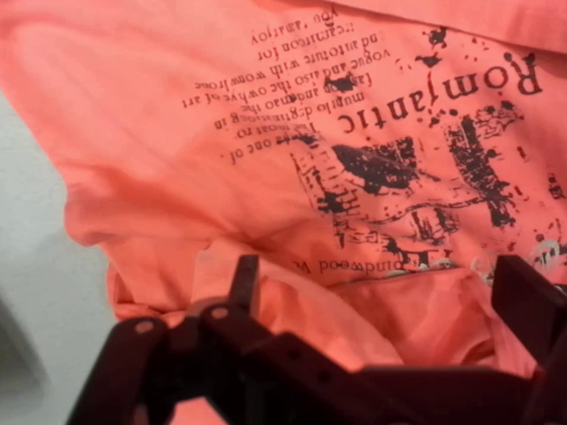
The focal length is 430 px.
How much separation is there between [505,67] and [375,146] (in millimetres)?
74

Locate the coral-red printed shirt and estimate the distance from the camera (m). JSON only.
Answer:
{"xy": [146, 148], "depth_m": 0.260}

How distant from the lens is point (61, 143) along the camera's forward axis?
10.44 inches

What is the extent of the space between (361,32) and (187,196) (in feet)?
0.445

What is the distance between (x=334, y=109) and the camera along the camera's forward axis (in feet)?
0.781

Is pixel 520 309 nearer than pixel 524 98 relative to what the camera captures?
Yes

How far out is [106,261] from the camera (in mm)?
293

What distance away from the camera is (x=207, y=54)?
0.237m

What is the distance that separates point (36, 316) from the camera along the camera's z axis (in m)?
0.317

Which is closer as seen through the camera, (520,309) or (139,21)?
(520,309)

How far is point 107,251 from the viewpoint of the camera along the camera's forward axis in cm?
28.2

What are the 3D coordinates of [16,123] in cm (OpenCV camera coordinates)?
(-16.0, -5.4, 26.4)

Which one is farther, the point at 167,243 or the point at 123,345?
the point at 167,243

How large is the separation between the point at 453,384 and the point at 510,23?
19.5 cm

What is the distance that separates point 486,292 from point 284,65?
17.6 centimetres

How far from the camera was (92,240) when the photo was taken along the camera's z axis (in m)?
0.273

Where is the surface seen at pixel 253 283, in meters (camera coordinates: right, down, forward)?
(-0.009, 0.022, 0.135)

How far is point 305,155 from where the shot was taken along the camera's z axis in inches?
8.84
